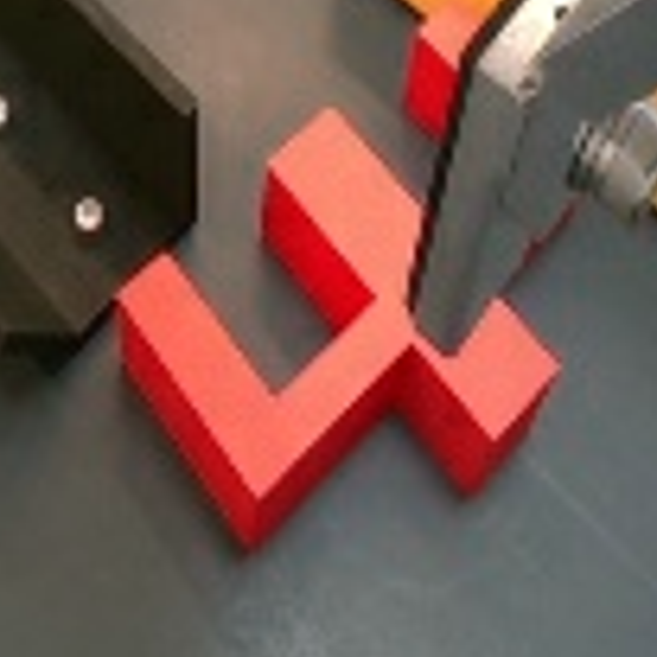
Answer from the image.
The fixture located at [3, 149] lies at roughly 347mm from the camera.
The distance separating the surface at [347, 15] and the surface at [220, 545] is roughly 179mm.
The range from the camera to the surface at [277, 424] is 294mm.
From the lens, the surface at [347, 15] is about 404mm away.
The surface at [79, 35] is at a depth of 331mm.
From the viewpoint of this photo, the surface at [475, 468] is 316mm away.
